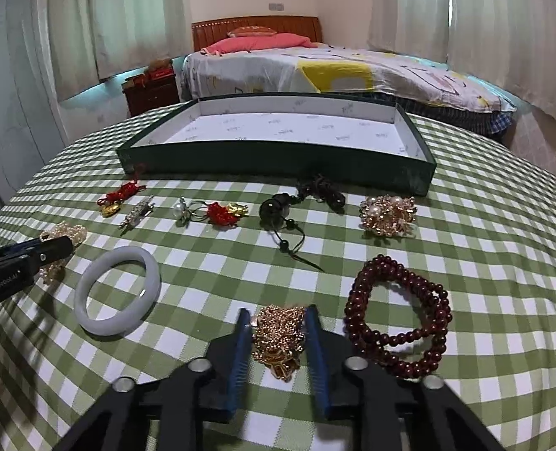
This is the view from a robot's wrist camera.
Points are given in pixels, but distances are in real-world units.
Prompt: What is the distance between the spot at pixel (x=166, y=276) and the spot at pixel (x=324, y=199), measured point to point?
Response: around 5.0 in

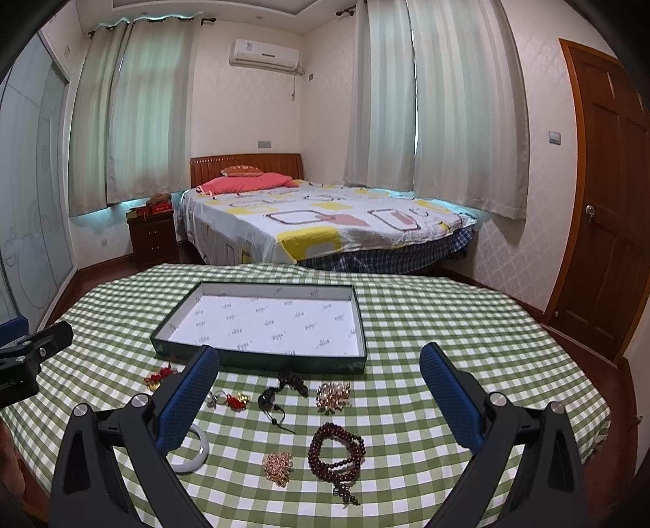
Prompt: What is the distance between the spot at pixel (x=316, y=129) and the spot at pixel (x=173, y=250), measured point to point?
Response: around 79.9 in

